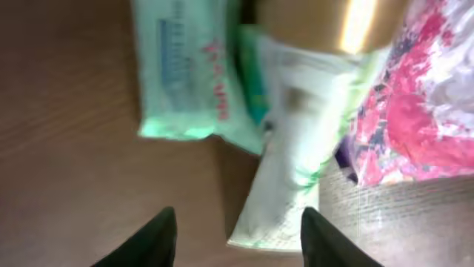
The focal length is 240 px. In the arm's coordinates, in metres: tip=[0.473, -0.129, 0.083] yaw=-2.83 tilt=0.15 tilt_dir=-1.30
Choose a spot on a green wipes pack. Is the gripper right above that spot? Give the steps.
Green wipes pack: at (185, 67)
Going straight down, the gripper lands at: (234, 148)
Offset right in the image ≈ -0.024 m
Offset up in the image ≈ 0.058 m
Image right, in the arm's axes = (cos(yaw), sin(yaw)) = (cos(-2.83), sin(-2.83)) = (-0.952, -0.307)
Image up, in the arm's axes = (-sin(yaw), cos(yaw)) = (0.307, -0.952)
Move = offset right * image right + offset up * image up = -0.024 * (-0.952, -0.307) + 0.058 * (0.307, -0.952) = (0.041, -0.048) m
New position = tip + move = (0.473, -0.129) + (0.041, -0.048) = (0.514, -0.177) m
Distance to move = sqrt(0.041^2 + (-0.048)^2) = 0.063 m
Lined up (within 0.02 m)? 0.063 >= 0.02, so no
